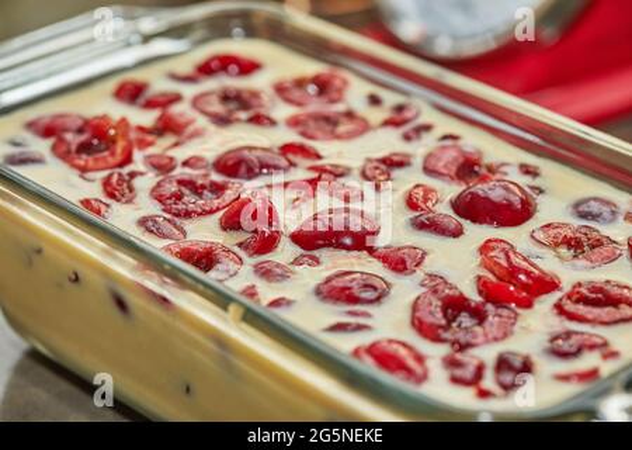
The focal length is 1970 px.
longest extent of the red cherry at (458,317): 24 mm
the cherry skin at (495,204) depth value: 504 mm
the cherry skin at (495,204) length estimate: 21 mm
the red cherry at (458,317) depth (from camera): 459 mm
